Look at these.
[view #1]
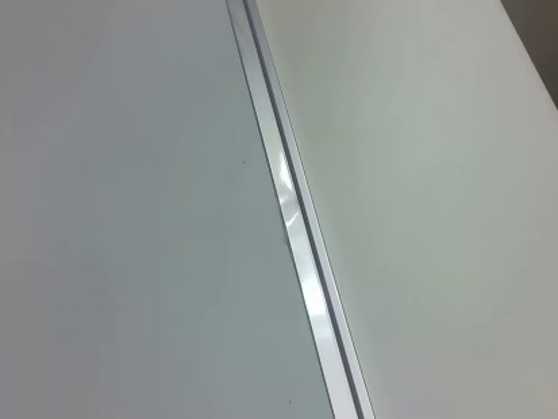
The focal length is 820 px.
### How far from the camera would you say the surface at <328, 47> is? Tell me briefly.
The scene depth at the surface at <328, 47> is 489 mm.

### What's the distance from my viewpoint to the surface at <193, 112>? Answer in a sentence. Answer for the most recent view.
From the lens, the surface at <193, 112> is about 460 mm away.

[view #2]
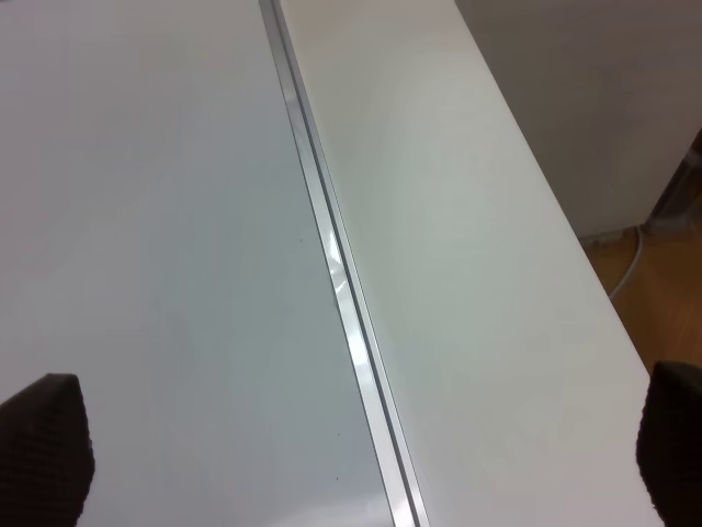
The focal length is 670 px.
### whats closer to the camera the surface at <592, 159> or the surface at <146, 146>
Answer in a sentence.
Comparing the surface at <592, 159> and the surface at <146, 146>, the smaller distance from the camera belongs to the surface at <146, 146>.

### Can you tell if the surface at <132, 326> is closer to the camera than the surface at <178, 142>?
Yes.

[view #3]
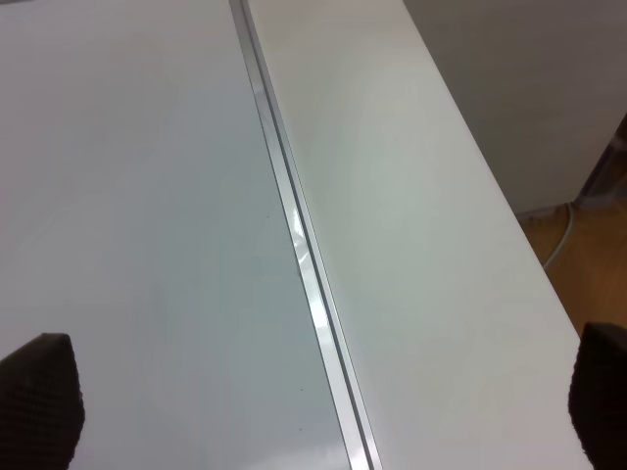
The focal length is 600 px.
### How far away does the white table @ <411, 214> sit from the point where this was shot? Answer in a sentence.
Seen from the camera, the white table @ <411, 214> lies at a depth of 445 mm.

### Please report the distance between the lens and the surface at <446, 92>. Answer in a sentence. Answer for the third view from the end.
From where the picture was taken, the surface at <446, 92> is about 469 mm away.

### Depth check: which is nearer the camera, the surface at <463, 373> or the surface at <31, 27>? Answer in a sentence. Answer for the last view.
Of the surface at <463, 373> and the surface at <31, 27>, the shallower in depth is the surface at <463, 373>.

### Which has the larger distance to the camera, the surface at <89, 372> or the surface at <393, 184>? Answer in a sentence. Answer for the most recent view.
Comparing the surface at <89, 372> with the surface at <393, 184>, the object at greater depth is the surface at <393, 184>.

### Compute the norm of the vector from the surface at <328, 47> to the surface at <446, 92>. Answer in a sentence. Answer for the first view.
distance from the surface at <328, 47> to the surface at <446, 92> is roughly 75 mm

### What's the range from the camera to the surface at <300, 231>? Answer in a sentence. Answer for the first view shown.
Along the camera's viewing axis, the surface at <300, 231> is 415 mm out.

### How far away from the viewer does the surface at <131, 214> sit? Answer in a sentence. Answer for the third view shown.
The z-distance from the camera to the surface at <131, 214> is 436 mm.

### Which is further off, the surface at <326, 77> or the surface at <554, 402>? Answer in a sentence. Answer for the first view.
Of the surface at <326, 77> and the surface at <554, 402>, the camera is farther from the surface at <326, 77>.

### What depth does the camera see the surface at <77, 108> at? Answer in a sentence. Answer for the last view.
The z-distance from the camera to the surface at <77, 108> is 499 mm.

